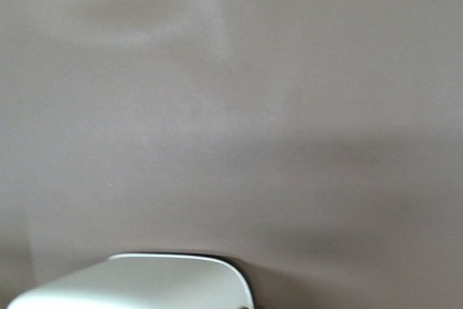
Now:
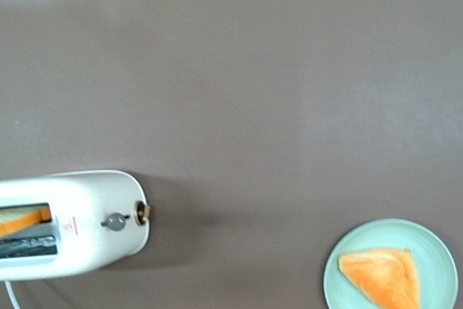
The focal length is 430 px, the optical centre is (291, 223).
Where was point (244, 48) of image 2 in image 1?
[405, 94]
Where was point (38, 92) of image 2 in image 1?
[132, 150]
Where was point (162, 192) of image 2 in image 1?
[275, 290]
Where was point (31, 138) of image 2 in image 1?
[125, 205]
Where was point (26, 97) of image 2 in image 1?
[119, 155]
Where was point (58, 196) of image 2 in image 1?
out of view
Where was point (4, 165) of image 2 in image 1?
[98, 233]
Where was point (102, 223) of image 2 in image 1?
out of view
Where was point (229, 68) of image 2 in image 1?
[379, 124]
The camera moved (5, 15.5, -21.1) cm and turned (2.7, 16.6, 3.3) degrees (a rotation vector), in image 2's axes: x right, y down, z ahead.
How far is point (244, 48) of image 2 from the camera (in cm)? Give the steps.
Match in image 1: (405, 94)
Lens distortion: small
Without the rotation = (405, 94) rotated by (-2.7, -16.6, -3.3) degrees = (271, 117)
Disparity in y = 117 − 48 = 69 px
Pixels from centre = 117 − 223 = -106 px
Depth = (focal length × move down − pixels from centre × move ahead) / disparity = (430 × 15.5 − (-106) × (-21.1)) / 69 = (6665 − 2236.6) / 69 = 4428.4 / 69 = 64.2 cm
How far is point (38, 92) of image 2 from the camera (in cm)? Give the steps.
Match in image 1: (132, 150)
Lens distortion: small
Without the rotation = (132, 150) rotated by (-2.7, -16.6, -3.3) degrees = (-34, 175)
Disparity in y = 175 − 92 = 83 px
Pixels from centre = 175 − 223 = -48 px
Depth = (focal length × move down − pixels from centre × move ahead) / disparity = (430 × 15.5 − (-48) × (-21.1)) / 83 = (6665 − 1012.8) / 83 = 5652.2 / 83 = 68.1 cm
